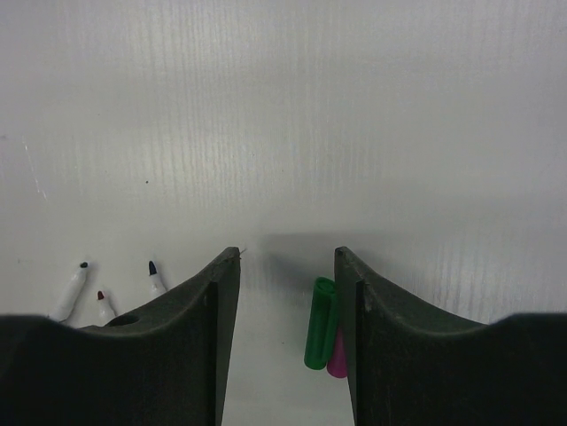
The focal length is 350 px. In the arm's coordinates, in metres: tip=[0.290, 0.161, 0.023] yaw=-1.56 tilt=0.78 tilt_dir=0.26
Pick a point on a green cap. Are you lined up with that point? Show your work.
Green cap: pixel (323, 319)
Going straight down, the gripper lands at: (292, 248)
Error right in the picture ≈ 0.016 m
Error up in the picture ≈ -0.030 m
Picture right, in the arm's axes = (cos(yaw), sin(yaw)) = (cos(-1.56), sin(-1.56)) = (0.011, -1.000)
Picture up, in the arm's axes = (-sin(yaw), cos(yaw)) = (1.000, 0.011)
Move = error right · picture right + error up · picture up = 0.016 · (0.011, -1.000) + (-0.030) · (1.000, 0.011) = (-0.030, -0.016) m
Target = tip + move = (0.290, 0.161) + (-0.030, -0.016) = (0.260, 0.145) m
Length of the move = √((-0.030)² + (-0.016)²) = 0.034 m
Lined up (within 0.02 m)? 0.034 ≥ 0.02, so no
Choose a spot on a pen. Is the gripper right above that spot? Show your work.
Pen: pixel (64, 312)
Going straight down, the gripper lands at: (292, 248)
Error right in the picture ≈ -0.131 m
Error up in the picture ≈ -0.043 m
Picture right, in the arm's axes = (cos(yaw), sin(yaw)) = (cos(-1.56), sin(-1.56)) = (0.011, -1.000)
Picture up, in the arm's axes = (-sin(yaw), cos(yaw)) = (1.000, 0.011)
Move = error right · picture right + error up · picture up = -0.131 · (0.011, -1.000) + (-0.043) · (1.000, 0.011) = (-0.044, 0.131) m
Target = tip + move = (0.290, 0.161) + (-0.044, 0.131) = (0.246, 0.292) m
Length of the move = √((-0.044)² + 0.131²) = 0.138 m
Lined up (within 0.02 m)? 0.138 ≥ 0.02, so no
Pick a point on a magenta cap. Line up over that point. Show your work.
Magenta cap: pixel (337, 363)
Going straight down, the gripper lands at: (292, 248)
Error right in the picture ≈ 0.022 m
Error up in the picture ≈ -0.051 m
Picture right, in the arm's axes = (cos(yaw), sin(yaw)) = (cos(-1.56), sin(-1.56)) = (0.011, -1.000)
Picture up, in the arm's axes = (-sin(yaw), cos(yaw)) = (1.000, 0.011)
Move = error right · picture right + error up · picture up = 0.022 · (0.011, -1.000) + (-0.051) · (1.000, 0.011) = (-0.051, -0.023) m
Target = tip + move = (0.290, 0.161) + (-0.051, -0.023) = (0.239, 0.138) m
Length of the move = √((-0.051)² + (-0.023)²) = 0.056 m
Already lined up (within 0.02 m)? 0.056 ≥ 0.02, so no
